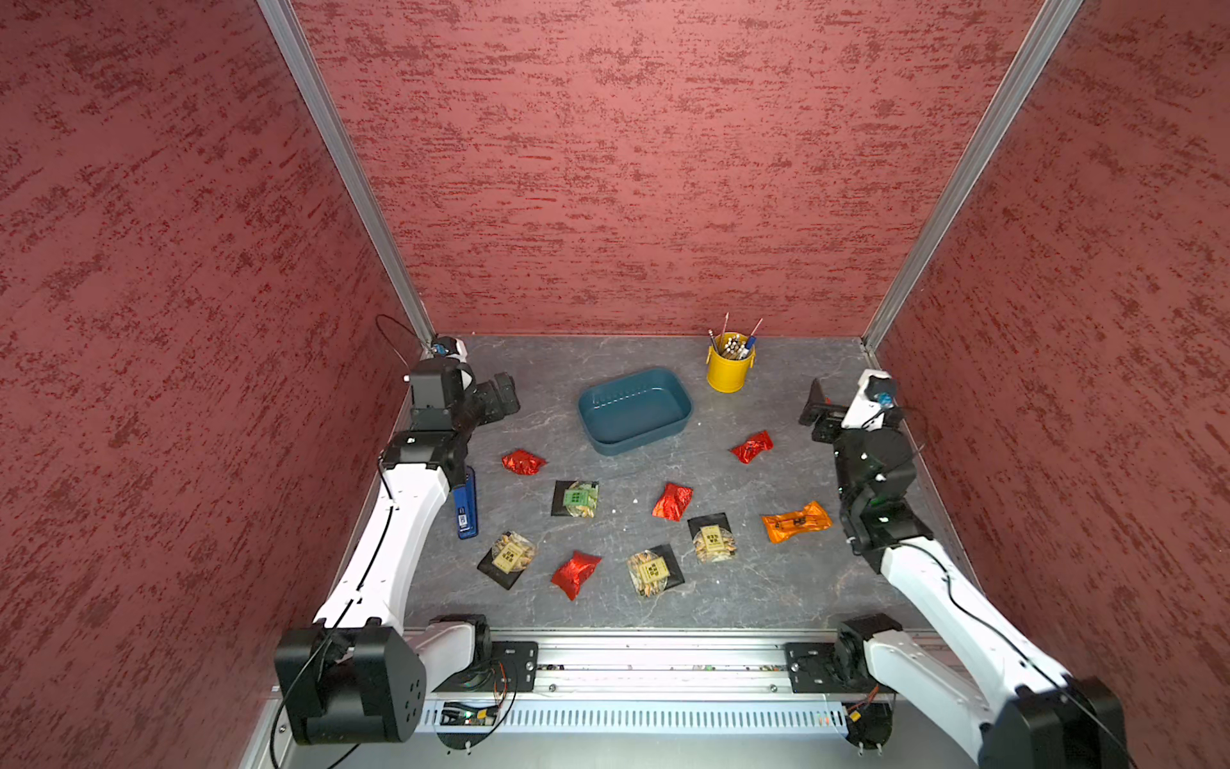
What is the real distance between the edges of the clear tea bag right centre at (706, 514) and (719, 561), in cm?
8.7
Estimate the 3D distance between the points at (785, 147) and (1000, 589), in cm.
90.2
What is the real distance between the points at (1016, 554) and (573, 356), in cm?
97.7
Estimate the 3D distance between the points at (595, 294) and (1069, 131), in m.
0.903
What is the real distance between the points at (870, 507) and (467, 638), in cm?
56.9
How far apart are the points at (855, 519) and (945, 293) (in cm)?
65.4
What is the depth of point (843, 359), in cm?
119.5
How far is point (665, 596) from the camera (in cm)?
83.2
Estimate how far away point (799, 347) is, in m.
1.235
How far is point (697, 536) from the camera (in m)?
0.897
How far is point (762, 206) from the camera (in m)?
0.978
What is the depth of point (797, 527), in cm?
88.7
